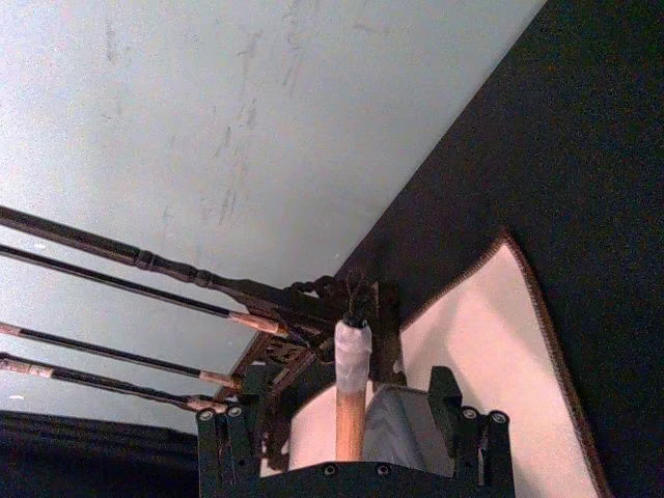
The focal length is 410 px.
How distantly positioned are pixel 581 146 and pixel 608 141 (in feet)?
0.05

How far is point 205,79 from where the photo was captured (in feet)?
1.12

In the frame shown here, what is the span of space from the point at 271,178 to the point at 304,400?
0.26 metres

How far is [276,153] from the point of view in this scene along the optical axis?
0.40 m

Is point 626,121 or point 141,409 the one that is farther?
point 141,409

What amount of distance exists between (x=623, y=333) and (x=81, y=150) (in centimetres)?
45.5

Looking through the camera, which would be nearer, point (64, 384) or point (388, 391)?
point (388, 391)

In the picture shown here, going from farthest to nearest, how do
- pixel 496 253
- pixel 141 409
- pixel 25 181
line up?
pixel 141 409 > pixel 25 181 > pixel 496 253

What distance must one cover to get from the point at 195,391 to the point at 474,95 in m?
0.79

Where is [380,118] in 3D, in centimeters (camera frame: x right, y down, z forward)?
(4.5, -11.8, 36.7)

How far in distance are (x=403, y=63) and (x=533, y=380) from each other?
9.97 inches

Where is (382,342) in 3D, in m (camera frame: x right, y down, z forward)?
(0.041, 0.073, 0.320)

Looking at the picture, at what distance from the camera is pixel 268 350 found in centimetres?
36.4

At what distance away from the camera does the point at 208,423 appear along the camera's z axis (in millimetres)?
138

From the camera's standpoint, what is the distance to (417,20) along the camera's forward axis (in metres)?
0.30

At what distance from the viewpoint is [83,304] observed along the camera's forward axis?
24.15 inches

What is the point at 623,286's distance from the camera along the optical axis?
0.18 m

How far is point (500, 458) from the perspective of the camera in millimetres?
121

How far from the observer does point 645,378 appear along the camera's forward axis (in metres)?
0.16

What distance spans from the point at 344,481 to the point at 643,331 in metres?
0.14

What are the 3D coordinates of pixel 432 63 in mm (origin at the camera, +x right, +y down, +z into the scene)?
(82, -150, 327)

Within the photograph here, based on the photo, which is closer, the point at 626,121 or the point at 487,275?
the point at 626,121

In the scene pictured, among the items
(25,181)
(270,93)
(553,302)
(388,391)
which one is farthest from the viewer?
(25,181)
